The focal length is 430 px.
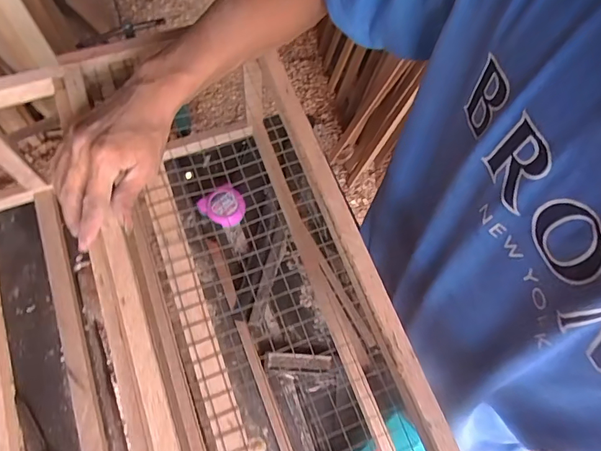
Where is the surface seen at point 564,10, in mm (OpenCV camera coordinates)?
(133, -109, 224)

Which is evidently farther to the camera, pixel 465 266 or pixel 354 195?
pixel 354 195

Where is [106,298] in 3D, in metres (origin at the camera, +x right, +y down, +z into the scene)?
(-0.169, 0.064, 0.365)

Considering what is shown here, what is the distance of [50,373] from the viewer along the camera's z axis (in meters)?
0.595

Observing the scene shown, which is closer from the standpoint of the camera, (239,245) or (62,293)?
(62,293)

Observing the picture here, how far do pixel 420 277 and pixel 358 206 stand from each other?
1.088m

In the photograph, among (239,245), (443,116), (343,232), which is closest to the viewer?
(443,116)

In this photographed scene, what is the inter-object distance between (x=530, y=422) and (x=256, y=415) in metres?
0.331

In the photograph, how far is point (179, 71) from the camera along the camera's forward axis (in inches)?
15.05

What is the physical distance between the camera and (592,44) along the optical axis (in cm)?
21.2

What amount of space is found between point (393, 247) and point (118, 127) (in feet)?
0.993

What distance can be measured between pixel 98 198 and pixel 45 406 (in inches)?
15.62

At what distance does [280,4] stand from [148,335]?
1.028 feet

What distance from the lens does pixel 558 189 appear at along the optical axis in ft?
0.794

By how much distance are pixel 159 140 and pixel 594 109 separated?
0.319 metres

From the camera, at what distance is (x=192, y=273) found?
0.376m

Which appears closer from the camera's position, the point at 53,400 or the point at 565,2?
the point at 565,2

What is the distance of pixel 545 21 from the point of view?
0.234 m

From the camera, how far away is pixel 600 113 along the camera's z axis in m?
0.211

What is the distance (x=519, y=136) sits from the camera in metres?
0.258

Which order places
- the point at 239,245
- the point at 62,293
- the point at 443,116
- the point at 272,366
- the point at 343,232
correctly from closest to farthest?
the point at 443,116
the point at 343,232
the point at 62,293
the point at 272,366
the point at 239,245

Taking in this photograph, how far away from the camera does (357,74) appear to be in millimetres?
1553

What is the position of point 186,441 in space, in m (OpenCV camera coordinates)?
(-0.118, 0.222, 0.436)
